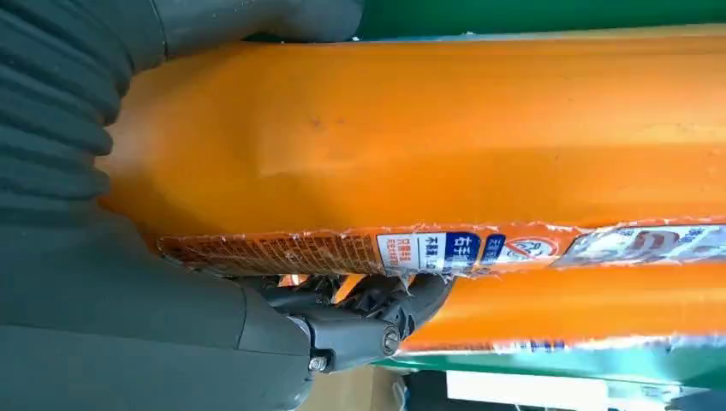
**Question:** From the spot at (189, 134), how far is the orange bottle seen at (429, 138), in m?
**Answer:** About 0.066 metres.

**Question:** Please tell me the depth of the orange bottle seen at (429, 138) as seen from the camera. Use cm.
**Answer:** About 9.6 centimetres.

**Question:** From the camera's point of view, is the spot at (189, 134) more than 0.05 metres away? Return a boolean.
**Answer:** True

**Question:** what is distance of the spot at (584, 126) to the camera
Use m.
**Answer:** About 0.093 metres.

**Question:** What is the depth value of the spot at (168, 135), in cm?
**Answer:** About 10.2 centimetres.

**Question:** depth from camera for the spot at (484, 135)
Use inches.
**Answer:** About 3.7 inches.

